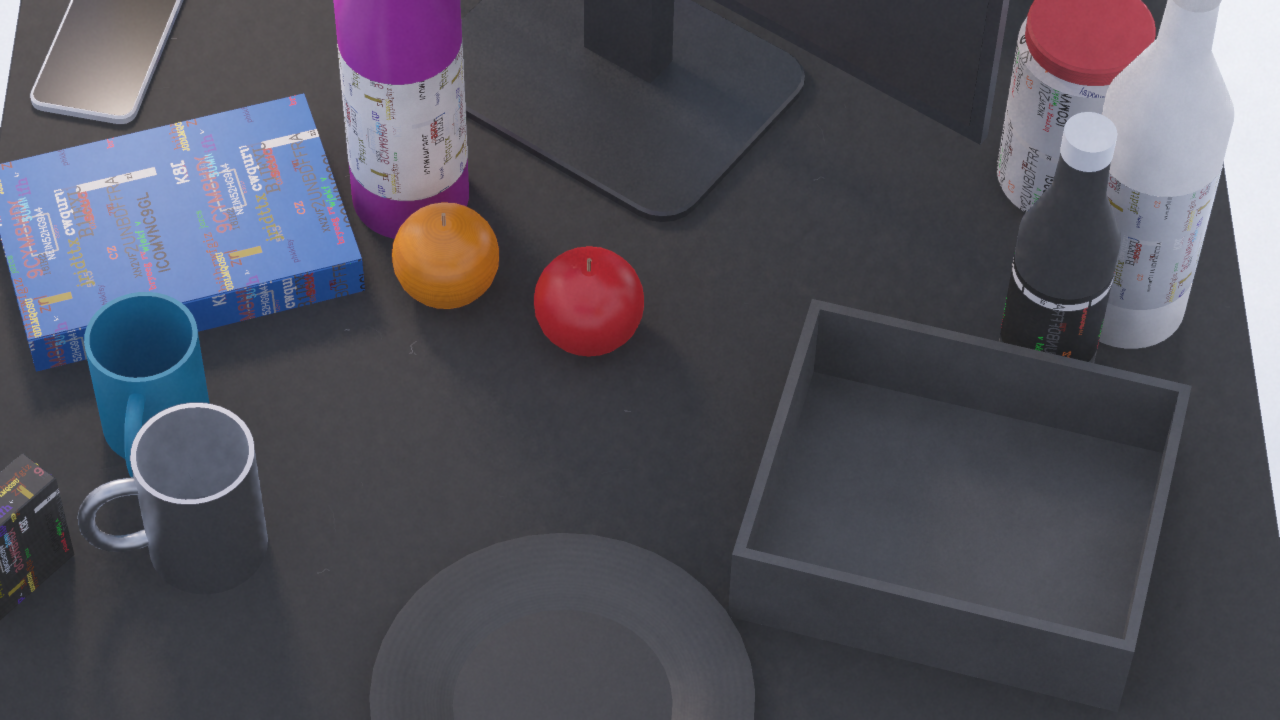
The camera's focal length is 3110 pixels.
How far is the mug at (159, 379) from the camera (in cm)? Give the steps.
Actual span ≈ 6.5 cm
Edge pixels: (95, 393), (203, 370)
Span in pixels = sqrt((203 - 95)^2 + (393 - 370)^2) = 110 px
Depth = focal length * actual span / span in pixels = 3110 * 6.5 / 110 = 183.8 cm
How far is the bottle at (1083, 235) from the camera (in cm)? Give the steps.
Actual span ≈ 5.9 cm
Edge pixels: (1021, 222), (1120, 243)
Span in pixels = sqrt((1120 - 1021)^2 + (243 - 222)^2) = 101 px
Depth = focal length * actual span / span in pixels = 3110 * 5.9 / 101 = 181.7 cm
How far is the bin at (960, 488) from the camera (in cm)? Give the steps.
Actual span ≈ 20.3 cm
Edge pixels: (918, 662), (997, 341)
Span in pixels = sqrt((997 - 918)^2 + (662 - 341)^2) = 331 px
Depth = focal length * actual span / span in pixels = 3110 * 20.3 / 331 = 190.7 cm
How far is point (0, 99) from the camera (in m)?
2.901
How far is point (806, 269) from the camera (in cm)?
198.6
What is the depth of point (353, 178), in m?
1.978
